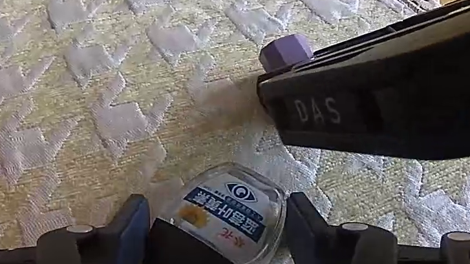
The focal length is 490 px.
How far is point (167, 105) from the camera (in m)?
0.210
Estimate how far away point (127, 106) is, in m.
0.209
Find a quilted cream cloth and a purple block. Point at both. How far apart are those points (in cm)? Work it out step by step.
Quilted cream cloth: pixel (4, 63), depth ≈ 23.0 cm
Purple block: pixel (277, 51), depth ≈ 20.7 cm
Gap across the image ≈ 13.4 cm
Depth gap = 23.0 − 20.7 = 2.3 cm
Total distance = √(gap across the image² + depth gap²) = √(13.4² + 2.3²) = 13.6 cm
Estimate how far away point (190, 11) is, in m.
0.259
